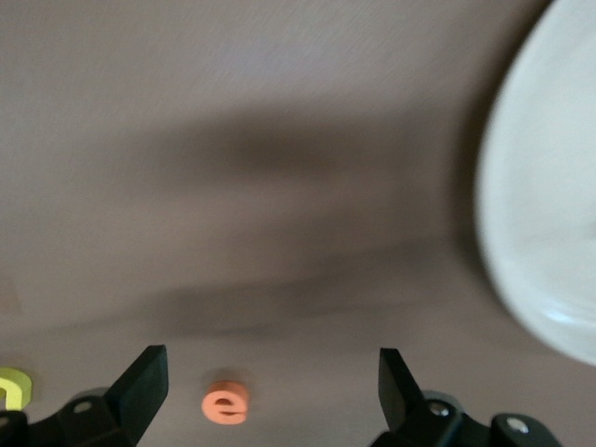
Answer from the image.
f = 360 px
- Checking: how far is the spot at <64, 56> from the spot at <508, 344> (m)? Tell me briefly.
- ~0.256 m
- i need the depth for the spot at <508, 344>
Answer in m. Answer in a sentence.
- I'd estimate 0.194 m.
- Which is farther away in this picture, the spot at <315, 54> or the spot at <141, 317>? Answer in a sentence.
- The spot at <141, 317> is more distant.
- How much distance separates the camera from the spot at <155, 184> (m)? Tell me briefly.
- Looks like 0.168 m.
